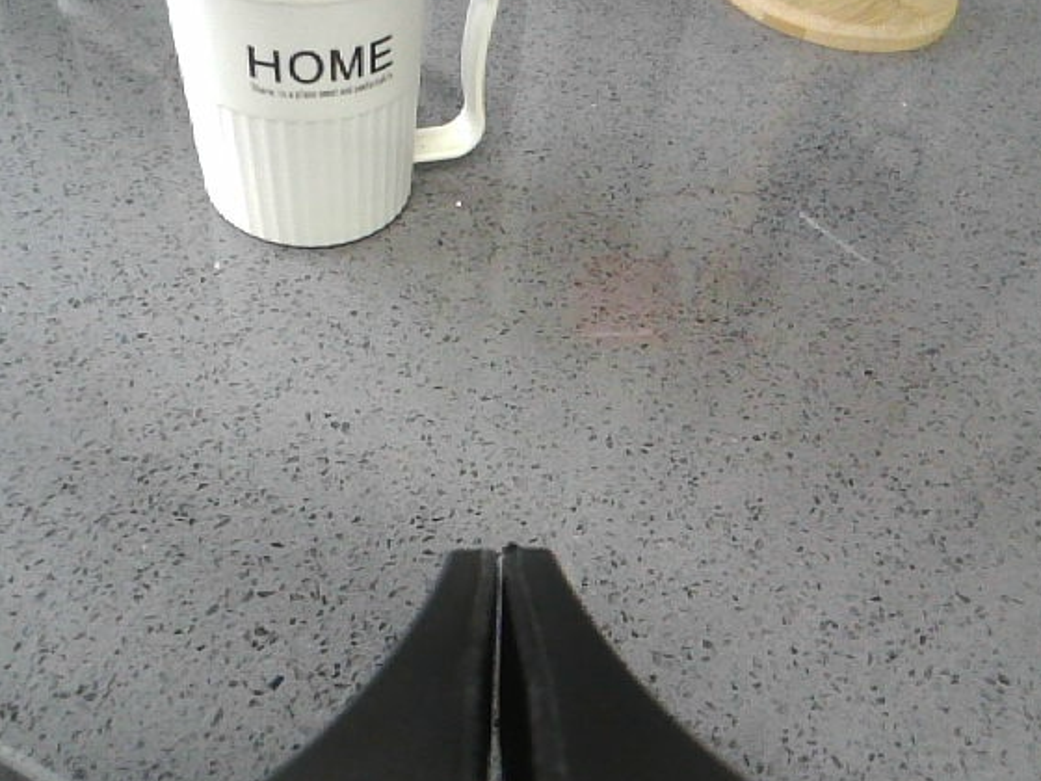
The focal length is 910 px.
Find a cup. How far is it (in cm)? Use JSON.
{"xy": [302, 77], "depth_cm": 27.7}
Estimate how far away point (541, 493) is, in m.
0.272
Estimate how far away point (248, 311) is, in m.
0.306
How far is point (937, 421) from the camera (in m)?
0.309
